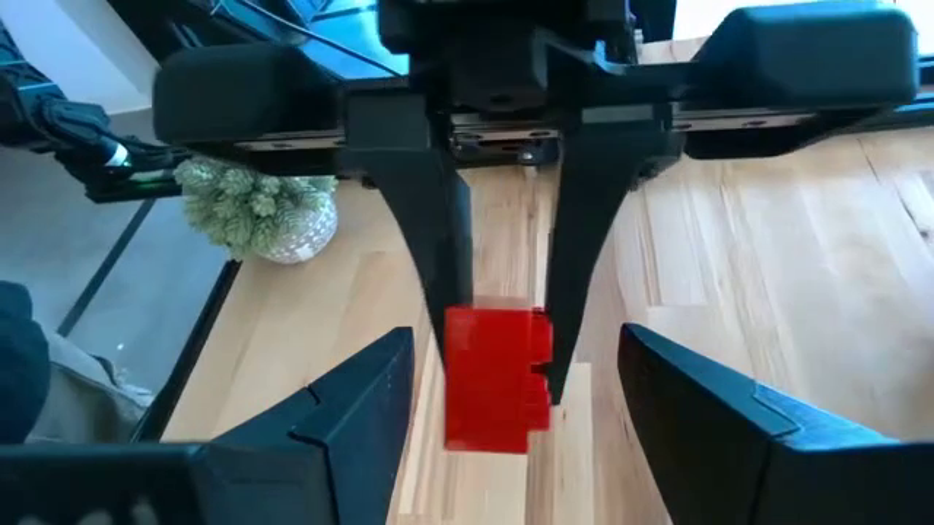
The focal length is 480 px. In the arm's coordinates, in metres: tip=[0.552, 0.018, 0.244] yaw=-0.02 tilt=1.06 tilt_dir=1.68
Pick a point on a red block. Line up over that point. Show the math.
Red block: at (496, 371)
Going straight down, the gripper lands at: (522, 348)
Error right in the picture: about -0.007 m
Error up in the picture: about -0.002 m
Picture right, in the arm's axes = (cos(yaw), sin(yaw)) = (cos(-0.02), sin(-0.02)) = (1.000, -0.020)
Picture up, in the arm's axes = (-sin(yaw), cos(yaw)) = (0.020, 1.000)
Move = error right * picture right + error up * picture up = -0.007 * (1.000, -0.020) + (-0.002) * (0.020, 1.000) = (-0.007, -0.002) m
New position = tip + move = (0.552, 0.018) + (-0.007, -0.002) = (0.545, 0.016) m
Distance to move = sqrt((-0.007)^2 + (-0.002)^2) = 0.007 m
Lined up before the move (within 0.02 m)? 0.007 < 0.02, so yes
